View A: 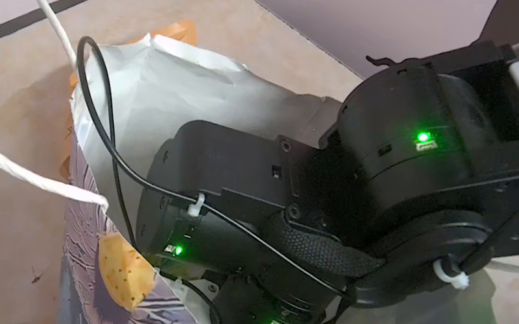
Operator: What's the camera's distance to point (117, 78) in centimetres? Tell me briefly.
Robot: 23 centimetres or so.
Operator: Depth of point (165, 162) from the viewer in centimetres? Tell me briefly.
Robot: 22 centimetres.
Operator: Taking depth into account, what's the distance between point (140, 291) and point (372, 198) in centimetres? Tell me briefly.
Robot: Roughly 10 centimetres.
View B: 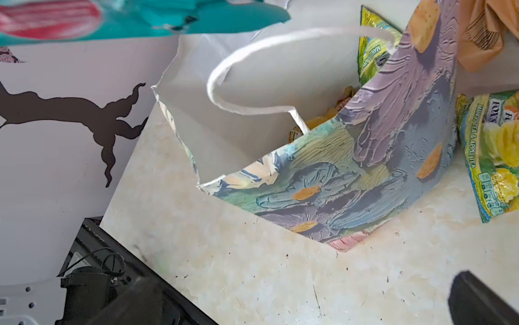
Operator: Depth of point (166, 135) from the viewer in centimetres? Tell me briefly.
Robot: Estimated at 70 centimetres.
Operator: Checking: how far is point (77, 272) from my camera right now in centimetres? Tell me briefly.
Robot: Estimated at 47 centimetres.
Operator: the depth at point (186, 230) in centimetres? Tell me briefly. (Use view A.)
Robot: Looks like 19 centimetres.
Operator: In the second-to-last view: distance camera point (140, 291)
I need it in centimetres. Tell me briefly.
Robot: Close to 14 centimetres.
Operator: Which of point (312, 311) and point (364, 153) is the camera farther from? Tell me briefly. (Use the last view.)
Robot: Farther: point (312, 311)
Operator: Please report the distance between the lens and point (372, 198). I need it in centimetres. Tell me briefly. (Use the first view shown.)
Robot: 20 centimetres from the camera.
